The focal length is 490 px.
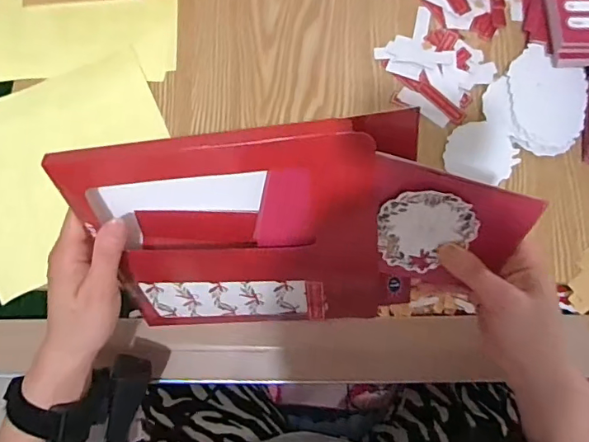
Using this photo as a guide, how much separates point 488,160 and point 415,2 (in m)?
0.199

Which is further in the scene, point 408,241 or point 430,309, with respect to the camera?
point 430,309

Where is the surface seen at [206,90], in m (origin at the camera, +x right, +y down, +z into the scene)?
(-0.091, -0.136, 0.516)

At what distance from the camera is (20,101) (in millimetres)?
515

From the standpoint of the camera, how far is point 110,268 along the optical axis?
336 mm

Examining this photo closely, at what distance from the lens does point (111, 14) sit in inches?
21.32

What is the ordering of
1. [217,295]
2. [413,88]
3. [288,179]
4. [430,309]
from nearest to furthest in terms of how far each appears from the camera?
[288,179] < [217,295] < [430,309] < [413,88]

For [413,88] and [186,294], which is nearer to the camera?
[186,294]

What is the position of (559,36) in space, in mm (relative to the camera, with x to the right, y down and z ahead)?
(251, -174, 459)

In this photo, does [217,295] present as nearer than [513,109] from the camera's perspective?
Yes

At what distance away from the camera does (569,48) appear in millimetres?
455

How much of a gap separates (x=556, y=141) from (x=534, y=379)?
0.257 metres

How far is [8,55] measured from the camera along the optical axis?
53.1cm

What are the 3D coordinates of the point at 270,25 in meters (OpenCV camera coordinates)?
(-0.026, -0.212, 0.539)

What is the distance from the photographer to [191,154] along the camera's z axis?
0.301 m

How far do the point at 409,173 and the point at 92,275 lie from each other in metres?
0.218

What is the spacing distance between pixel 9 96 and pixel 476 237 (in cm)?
47.8

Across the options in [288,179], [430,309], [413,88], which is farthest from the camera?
[413,88]

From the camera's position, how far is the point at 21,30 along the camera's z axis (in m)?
0.539

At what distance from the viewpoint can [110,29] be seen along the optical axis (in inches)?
21.10

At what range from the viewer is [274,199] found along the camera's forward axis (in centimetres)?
32.6

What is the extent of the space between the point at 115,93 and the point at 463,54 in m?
0.362
